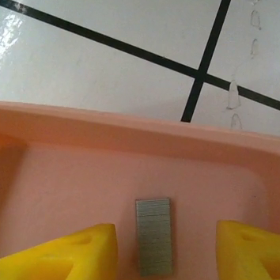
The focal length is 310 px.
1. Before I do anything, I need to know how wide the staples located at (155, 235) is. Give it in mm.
I'd put it at 13 mm.
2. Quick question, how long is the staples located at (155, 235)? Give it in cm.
Best guess, 2.7 cm.
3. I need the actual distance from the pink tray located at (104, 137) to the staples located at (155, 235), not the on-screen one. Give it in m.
Close to 0.043 m.
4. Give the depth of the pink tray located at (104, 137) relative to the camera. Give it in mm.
It's 98 mm away.
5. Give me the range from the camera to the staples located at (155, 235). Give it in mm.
Roughly 115 mm from the viewpoint.
